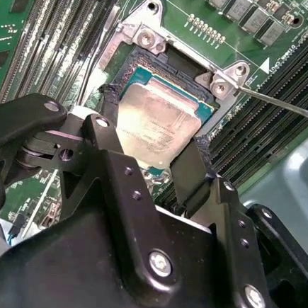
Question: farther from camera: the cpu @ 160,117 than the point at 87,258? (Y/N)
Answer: Y

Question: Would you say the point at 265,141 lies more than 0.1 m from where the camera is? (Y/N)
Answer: Y

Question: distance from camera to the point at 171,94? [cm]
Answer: approximately 14.3 cm

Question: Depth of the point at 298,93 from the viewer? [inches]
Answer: approximately 6.3 in

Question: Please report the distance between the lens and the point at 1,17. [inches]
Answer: approximately 4.3 in

